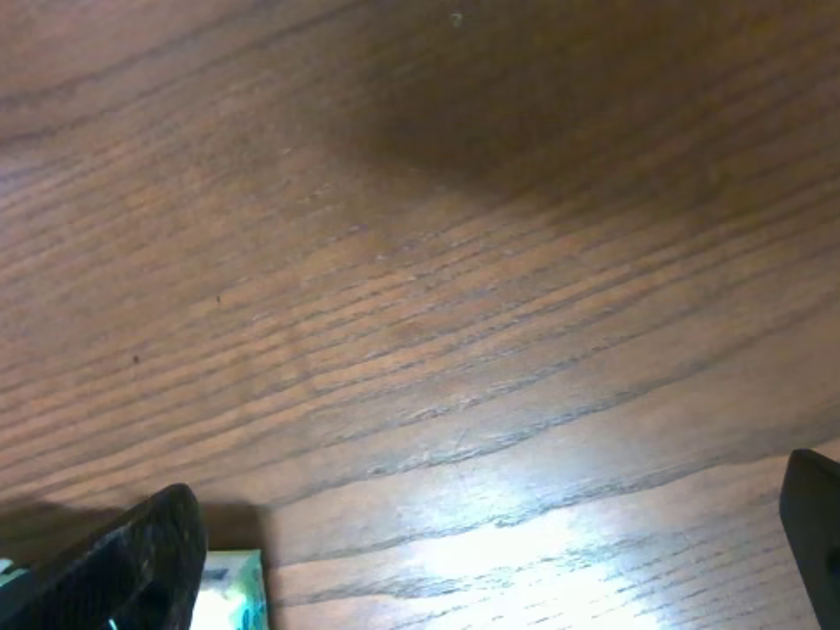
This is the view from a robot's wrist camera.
In the gripper frame, the vertical correction needed to align with the green packet seen at x=231, y=587 is 8.2 cm down.
To line up with the green packet seen at x=231, y=587, the gripper must shift left.
The forward offset of the green packet seen at x=231, y=587 from the gripper's fingertips along the approach axis is 5.4 cm.
